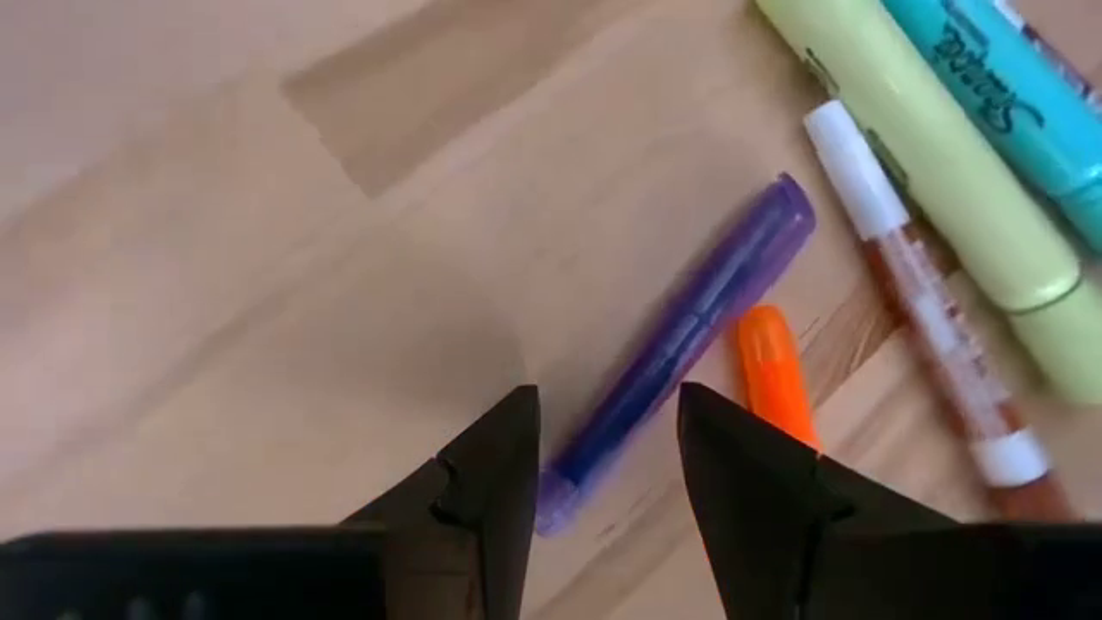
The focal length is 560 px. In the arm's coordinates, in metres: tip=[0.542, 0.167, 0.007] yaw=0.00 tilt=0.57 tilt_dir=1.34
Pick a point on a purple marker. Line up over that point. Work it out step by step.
Purple marker: at (691, 336)
Where the gripper would land: (602, 407)
Gap right in the picture ~ 0.018 m
Gap up in the picture ~ 0.014 m
Picture right, in the arm's axes = (cos(yaw), sin(yaw)) = (cos(0.00), sin(0.00)) = (1.000, 0.000)
Picture up, in the arm's axes = (-sin(yaw), cos(yaw)) = (0.000, 1.000)
Move = gap right * picture right + gap up * picture up = 0.018 * (1.000, 0.000) + 0.014 * (0.000, 1.000) = (0.018, 0.014) m
New position = tip + move = (0.542, 0.167) + (0.018, 0.014) = (0.560, 0.181) m
Length of the move = sqrt(0.018**2 + 0.014**2) = 0.023 m
Lined up already (within 0.02 m)? 0.023 >= 0.02, so no
